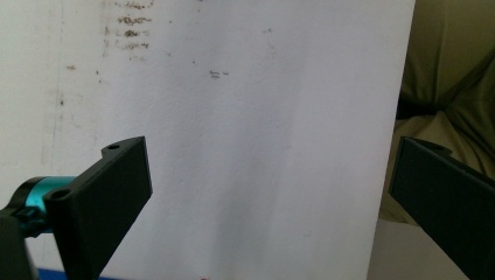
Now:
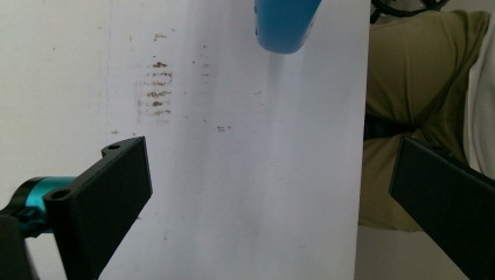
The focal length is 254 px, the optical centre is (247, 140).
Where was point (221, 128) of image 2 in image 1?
[215, 74]
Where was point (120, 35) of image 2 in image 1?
out of view
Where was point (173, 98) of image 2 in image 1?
[153, 28]
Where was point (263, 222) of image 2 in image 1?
[259, 200]
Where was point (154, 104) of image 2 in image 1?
[127, 34]
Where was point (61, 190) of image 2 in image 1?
on the gripper
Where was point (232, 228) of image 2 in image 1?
[220, 205]
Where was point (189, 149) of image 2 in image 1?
[171, 99]
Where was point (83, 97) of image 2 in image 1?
[28, 14]
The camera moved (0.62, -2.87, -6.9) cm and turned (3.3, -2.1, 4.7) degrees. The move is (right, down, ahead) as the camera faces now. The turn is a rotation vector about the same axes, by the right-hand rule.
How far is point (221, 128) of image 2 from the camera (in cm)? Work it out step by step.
In image 1: (215, 74)
Lens distortion: small
Without the rotation = (215, 74) rotated by (-3.3, 2.1, -4.7) degrees = (220, 92)
Disparity in y = 92 − 128 = -36 px
Pixels from centre = 92 − 140 = -48 px
Depth = (focal length × move down − pixels from centre × move ahead) / disparity = (254 × (-2.87) − (-48) × (-6.9)) / (-36) = (-728.98 − 331.2) / (-36) = -1060.18 / (-36) = 29.4 cm
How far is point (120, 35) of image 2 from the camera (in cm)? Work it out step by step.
In image 1: out of view, so can't triangulate
Estimated depth ≈ 29.7 cm
